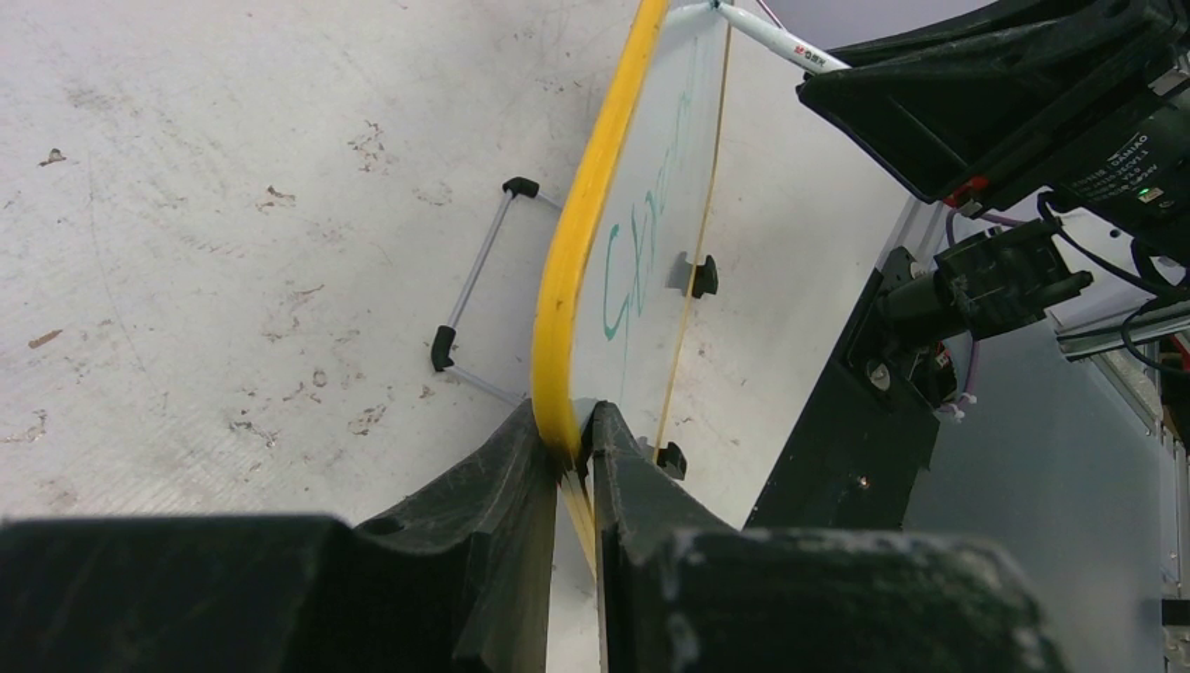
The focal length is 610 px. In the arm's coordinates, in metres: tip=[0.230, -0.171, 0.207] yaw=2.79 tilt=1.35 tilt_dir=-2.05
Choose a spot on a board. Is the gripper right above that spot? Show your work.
Board: pixel (584, 309)
Spot straight below the gripper: (387, 518)
Gap right in the picture: about -0.017 m, ignoring height (the point only appears right of the landing spot because of the viewpoint)
Gap up in the picture: about 0.008 m
Picture right, in the arm's axes = (cos(yaw), sin(yaw)) = (cos(2.79), sin(2.79)) = (-0.939, 0.344)
Picture up, in the arm's axes = (-sin(yaw), cos(yaw)) = (-0.344, -0.939)
Move = gap right * picture right + gap up * picture up = -0.017 * (-0.939, 0.344) + 0.008 * (-0.344, -0.939) = (0.013, -0.013) m
New position = tip + move = (0.230, -0.171) + (0.013, -0.013) = (0.243, -0.184) m
Length of the move = sqrt(0.013^2 + (-0.013)^2) = 0.018 m
Lined up (within 0.02 m)? 0.018 < 0.02, so yes
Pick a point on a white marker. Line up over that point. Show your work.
White marker: pixel (786, 45)
Spot straight below the gripper: (387, 518)
Gap right in the picture: about 0.104 m
Gap up in the picture: about 0.193 m
Picture right, in the arm's axes = (cos(yaw), sin(yaw)) = (cos(2.79), sin(2.79)) = (-0.939, 0.344)
Picture up, in the arm's axes = (-sin(yaw), cos(yaw)) = (-0.344, -0.939)
Move = gap right * picture right + gap up * picture up = 0.104 * (-0.939, 0.344) + 0.193 * (-0.344, -0.939) = (-0.164, -0.145) m
New position = tip + move = (0.230, -0.171) + (-0.164, -0.145) = (0.066, -0.316) m
Length of the move = sqrt((-0.164)^2 + (-0.145)^2) = 0.219 m
Lined up to begin with (within 0.02 m)? 0.219 >= 0.02, so no
